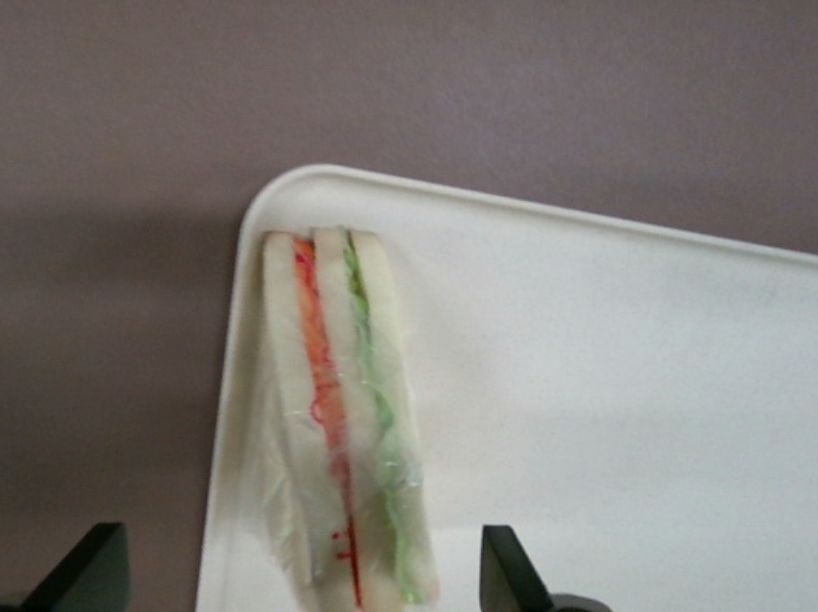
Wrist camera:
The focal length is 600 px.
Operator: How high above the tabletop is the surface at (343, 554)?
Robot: 8.7 centimeters
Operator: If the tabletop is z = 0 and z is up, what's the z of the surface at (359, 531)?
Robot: 8.4 centimeters
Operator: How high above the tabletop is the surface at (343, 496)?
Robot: 7.8 centimeters
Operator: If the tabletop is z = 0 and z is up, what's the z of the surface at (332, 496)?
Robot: 7.8 centimeters
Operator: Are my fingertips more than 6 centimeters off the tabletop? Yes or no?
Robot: Yes
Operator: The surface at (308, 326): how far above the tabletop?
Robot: 3.8 centimeters
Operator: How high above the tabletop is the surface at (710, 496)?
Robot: 0.0 centimeters
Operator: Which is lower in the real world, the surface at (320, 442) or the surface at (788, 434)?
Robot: The surface at (788, 434)
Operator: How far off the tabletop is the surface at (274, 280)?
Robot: 2.3 centimeters
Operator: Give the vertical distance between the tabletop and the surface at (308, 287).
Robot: 2.4 centimeters
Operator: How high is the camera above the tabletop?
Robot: 25.5 centimeters
